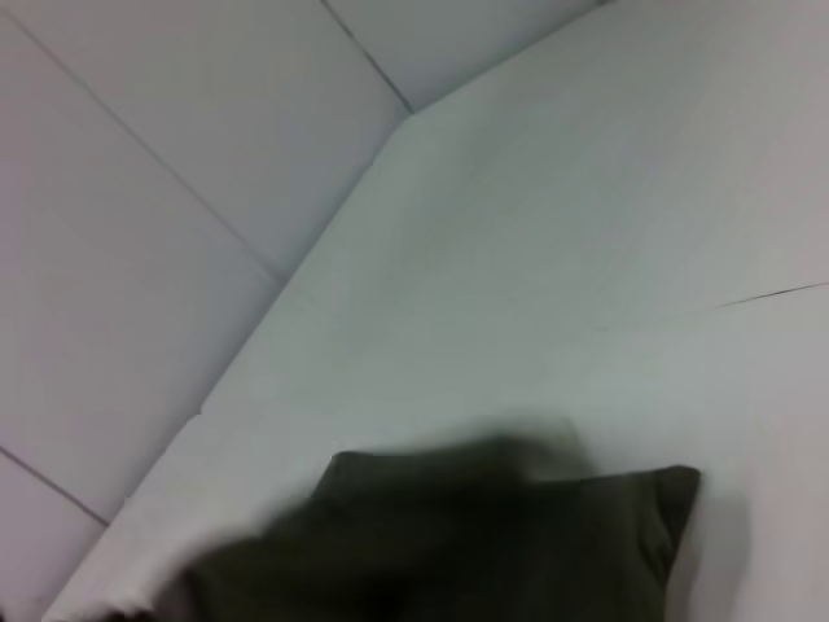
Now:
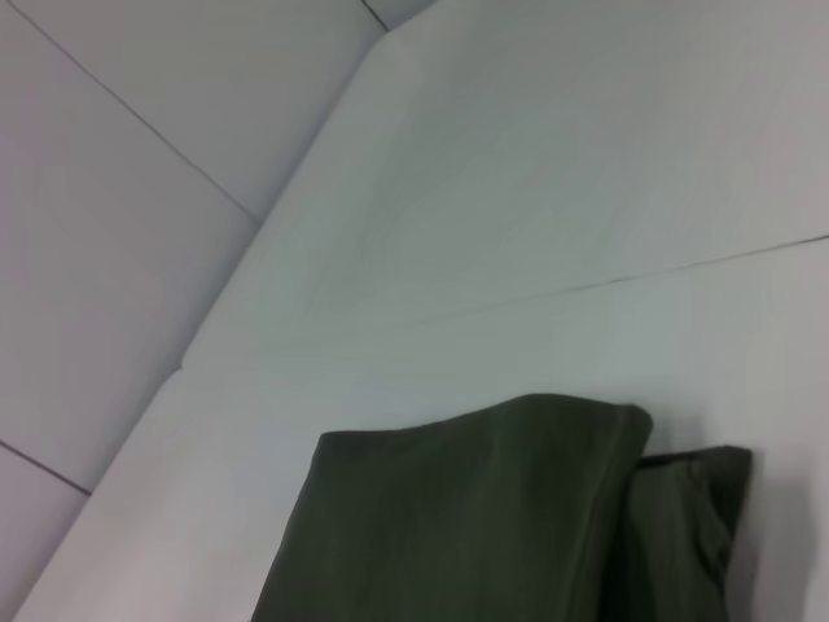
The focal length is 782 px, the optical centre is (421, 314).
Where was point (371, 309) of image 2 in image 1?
[380, 356]
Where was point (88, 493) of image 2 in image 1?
[107, 523]
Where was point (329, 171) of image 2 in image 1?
[351, 236]
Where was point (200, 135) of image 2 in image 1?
[234, 198]
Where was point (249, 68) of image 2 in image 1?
[283, 140]
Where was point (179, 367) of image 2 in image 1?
[198, 411]
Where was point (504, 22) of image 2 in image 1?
[517, 108]
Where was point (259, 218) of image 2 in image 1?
[284, 277]
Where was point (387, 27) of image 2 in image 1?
[413, 110]
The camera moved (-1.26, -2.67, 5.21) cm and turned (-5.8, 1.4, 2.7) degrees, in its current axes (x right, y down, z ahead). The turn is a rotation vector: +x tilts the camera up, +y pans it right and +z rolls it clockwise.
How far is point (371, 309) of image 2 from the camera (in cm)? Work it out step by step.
Same point in image 1: (380, 356)
Lens distortion: small
With the camera's turn undone = (380, 356) rotated by (5.8, -1.4, -2.7) degrees = (361, 279)
Disparity in y = 279 − 309 = -30 px
Pixels from centre = 279 − 314 = -35 px
Depth = (focal length × move down − pixels from centre × move ahead) ÷ disparity = (782 × (-2.67) − (-35) × 5.21) ÷ (-30) = (-2087.94 − (-182.35)) ÷ (-30) = -1905.59 ÷ (-30) = 63.5 cm
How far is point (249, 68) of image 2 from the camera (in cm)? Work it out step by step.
Same point in image 1: (283, 140)
Lens distortion: small
With the camera's turn undone = (283, 140) rotated by (5.8, -1.4, -2.7) degrees = (249, 61)
Disparity in y = 61 − 68 = -7 px, too small to triangulate
Estimated depth ≈ 103.1 cm
